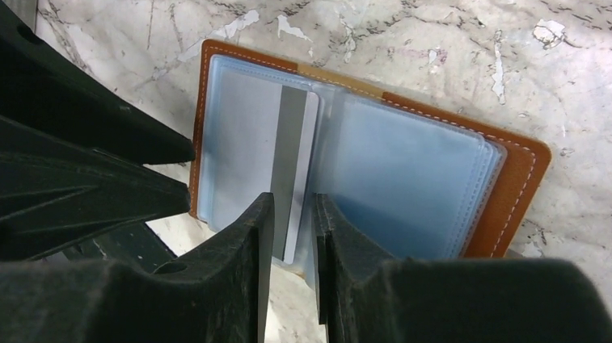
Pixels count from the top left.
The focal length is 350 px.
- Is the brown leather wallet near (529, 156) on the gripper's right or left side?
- right
